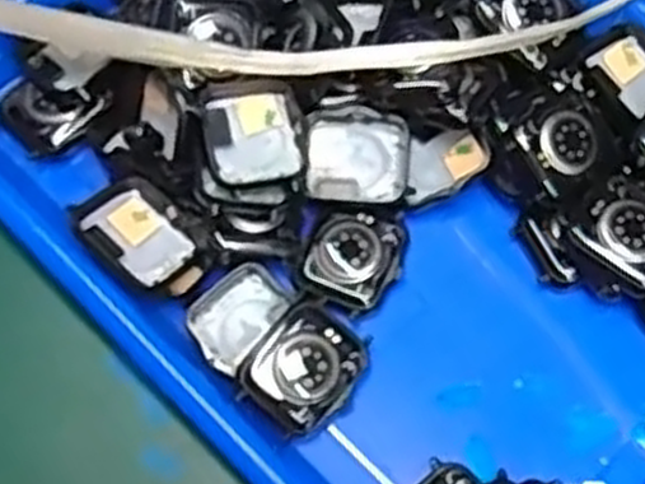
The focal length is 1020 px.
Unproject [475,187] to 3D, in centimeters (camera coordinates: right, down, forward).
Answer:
(6.1, -2.2, 40.5)

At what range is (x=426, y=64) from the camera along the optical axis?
387 mm

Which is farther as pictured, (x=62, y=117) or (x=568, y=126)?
(x=62, y=117)

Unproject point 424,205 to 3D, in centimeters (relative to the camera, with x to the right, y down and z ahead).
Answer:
(4.0, -1.4, 39.8)

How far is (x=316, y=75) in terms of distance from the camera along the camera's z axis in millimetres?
387

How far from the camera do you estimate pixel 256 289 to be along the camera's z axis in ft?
1.29

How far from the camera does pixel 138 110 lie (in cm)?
41.1

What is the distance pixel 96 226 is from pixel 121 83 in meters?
0.06

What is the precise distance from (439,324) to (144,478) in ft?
0.40

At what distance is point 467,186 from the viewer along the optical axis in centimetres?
39.8

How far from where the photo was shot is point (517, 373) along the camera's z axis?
38.0 cm

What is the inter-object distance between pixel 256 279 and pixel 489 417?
4.03 inches

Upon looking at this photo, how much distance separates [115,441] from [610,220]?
0.20m

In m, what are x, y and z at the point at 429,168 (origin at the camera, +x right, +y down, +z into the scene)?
(0.044, -0.030, 0.411)

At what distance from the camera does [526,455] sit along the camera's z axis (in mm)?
368

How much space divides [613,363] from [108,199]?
0.20 metres

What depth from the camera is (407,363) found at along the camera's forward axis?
38.7 centimetres

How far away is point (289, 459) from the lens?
0.37 m

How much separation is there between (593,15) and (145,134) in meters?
0.19
